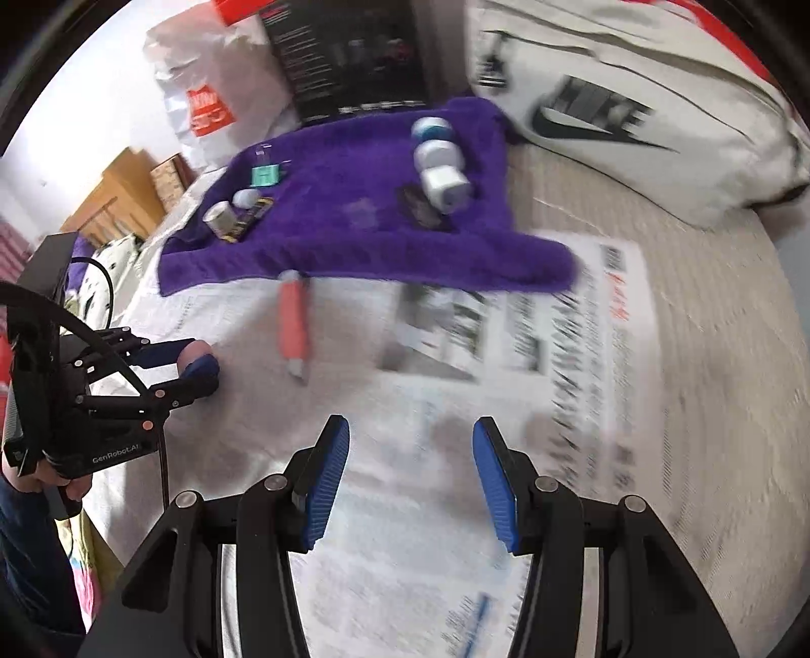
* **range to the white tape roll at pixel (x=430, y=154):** 22.4 cm
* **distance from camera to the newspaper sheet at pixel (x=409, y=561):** 12.9 cm
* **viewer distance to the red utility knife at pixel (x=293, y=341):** 19.2 cm
